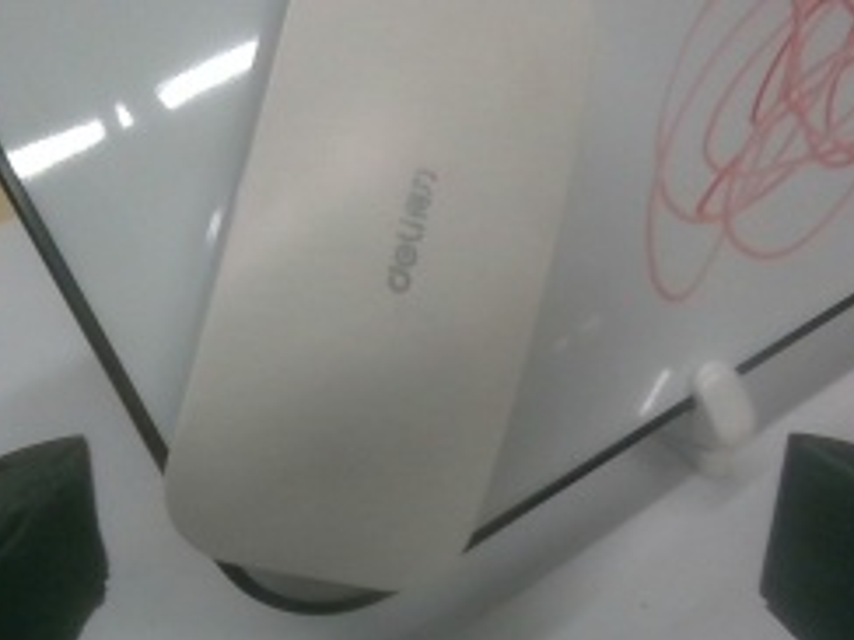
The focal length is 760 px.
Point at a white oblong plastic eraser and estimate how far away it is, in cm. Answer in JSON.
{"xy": [386, 267], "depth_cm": 14.1}
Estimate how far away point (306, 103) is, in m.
0.138
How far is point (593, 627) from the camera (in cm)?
18.8
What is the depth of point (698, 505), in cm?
20.5
